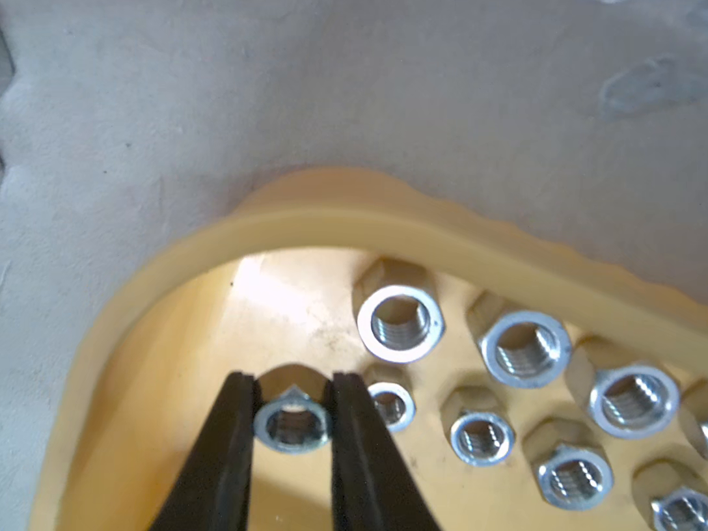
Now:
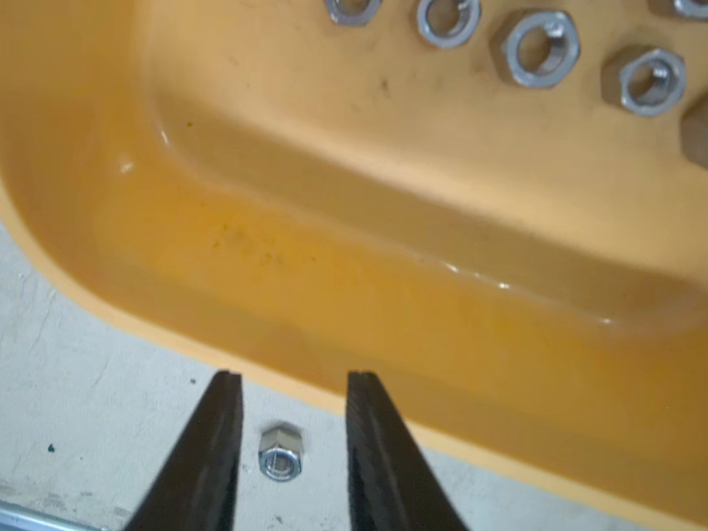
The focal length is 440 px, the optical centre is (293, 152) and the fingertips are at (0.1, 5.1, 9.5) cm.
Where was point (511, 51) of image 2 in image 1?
[547, 477]
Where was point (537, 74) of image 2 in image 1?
[572, 500]
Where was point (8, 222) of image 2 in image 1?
out of view
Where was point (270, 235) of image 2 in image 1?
out of view
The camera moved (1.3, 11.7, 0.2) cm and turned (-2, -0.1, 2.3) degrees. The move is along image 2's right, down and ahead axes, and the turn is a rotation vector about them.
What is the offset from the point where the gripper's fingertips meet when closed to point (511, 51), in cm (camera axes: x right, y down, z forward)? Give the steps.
Same point in image 1: (547, 477)
Lens distortion: small
With the camera's turn undone = (547, 477) rotated by (2, 0.1, -2.3) degrees = (554, 444)
Shift in y = 444 - 51 = 393 px
Pixels from centre = 444 - 152 = 292 px
Depth = (focal length * move down - pixels from centre * move ahead) / shift = (440 * 11.7 - 292 * 0.2) / 393 = (5148 - 58.4) / 393 = 5089.6 / 393 = 13.0 cm
Right of the camera ~ 6.5 cm
Down from the camera ~ -2.8 cm
Offset = (right, down, depth) - fingertips = (6.5, -2.8, 13.0) - (0.1, 5.1, 9.5) = (6.4, -7.9, 3.5) cm
Is that point where the fingertips would close? no
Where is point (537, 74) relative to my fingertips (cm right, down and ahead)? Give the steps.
Same point in image 1: (572, 500)
Lens distortion: small
With the camera's turn undone = (572, 500) rotated by (2, 0.1, -2.3) degrees = (579, 465)
Shift in y = 465 - 74 = 391 px
Pixels from centre = 465 - 152 = 313 px
Depth = (focal length * move down - pixels from centre * move ahead) / shift = (440 * 11.7 - 313 * 0.2) / 391 = (5148 - 62.6) / 391 = 5085.4 / 391 = 13.0 cm
Right of the camera ~ 7.2 cm
Down from the camera ~ -2.1 cm
Offset = (right, down, depth) - fingertips = (7.2, -2.1, 13.0) - (0.1, 5.1, 9.5) = (7.1, -7.2, 3.5) cm
Is that point where the fingertips would close? no
